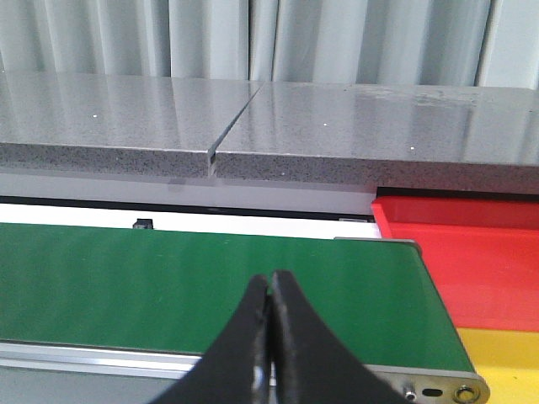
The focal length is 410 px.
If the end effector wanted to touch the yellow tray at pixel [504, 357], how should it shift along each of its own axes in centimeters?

I'd say 18.7 centimetres right, 17.2 centimetres down and 17.2 centimetres forward.

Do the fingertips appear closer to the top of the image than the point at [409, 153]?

No.

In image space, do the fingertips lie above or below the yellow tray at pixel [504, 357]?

The fingertips appear above the yellow tray at pixel [504, 357] in the image.

